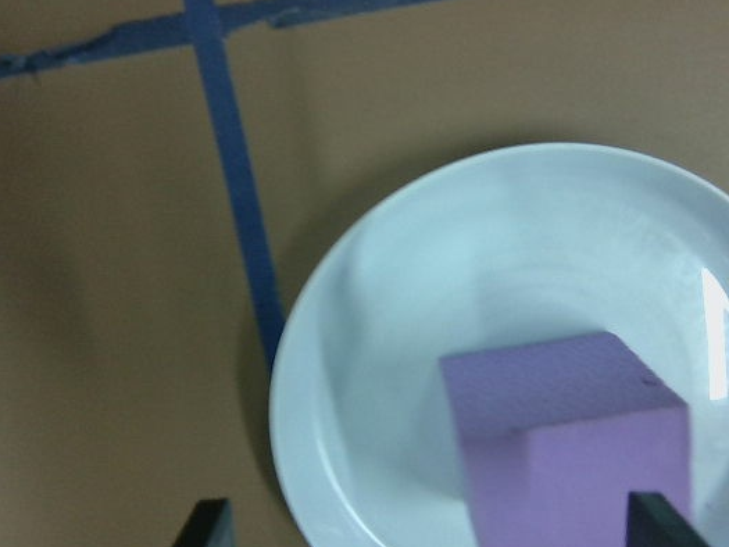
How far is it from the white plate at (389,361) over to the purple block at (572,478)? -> 7.8 cm.
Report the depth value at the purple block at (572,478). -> 17.7 cm.
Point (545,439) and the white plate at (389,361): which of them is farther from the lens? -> The white plate at (389,361).
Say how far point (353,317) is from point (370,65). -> 8.6 cm.
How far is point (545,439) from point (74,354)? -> 17.1 cm.
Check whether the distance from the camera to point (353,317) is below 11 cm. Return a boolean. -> False
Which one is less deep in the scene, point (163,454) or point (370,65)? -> Point (370,65).
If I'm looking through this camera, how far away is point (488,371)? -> 21.6 cm.
